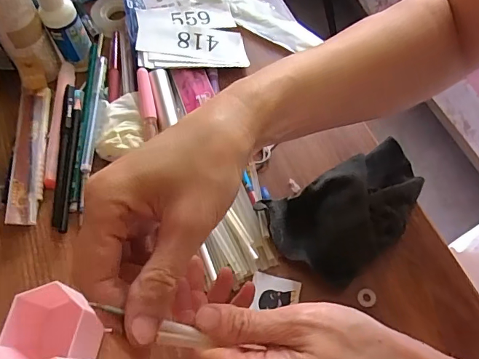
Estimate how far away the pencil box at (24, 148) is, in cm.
39.5
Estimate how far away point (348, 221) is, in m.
0.347
